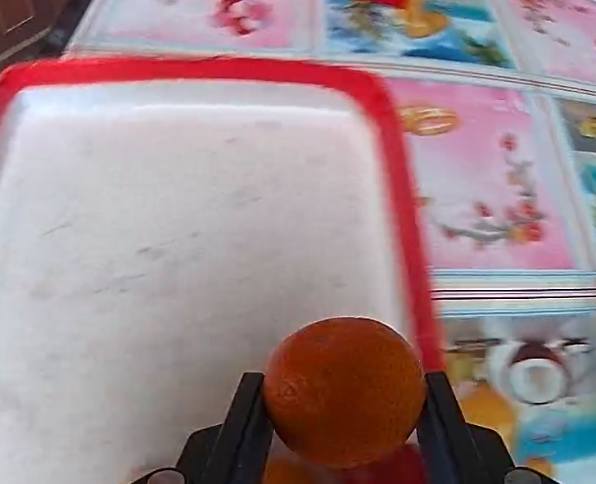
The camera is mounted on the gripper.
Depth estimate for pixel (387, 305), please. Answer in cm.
21.1
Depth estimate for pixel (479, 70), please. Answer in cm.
29.6
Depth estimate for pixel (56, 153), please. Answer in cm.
23.2
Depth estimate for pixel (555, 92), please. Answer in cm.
29.3
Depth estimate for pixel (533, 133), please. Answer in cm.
27.3
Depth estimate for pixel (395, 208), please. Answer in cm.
22.3
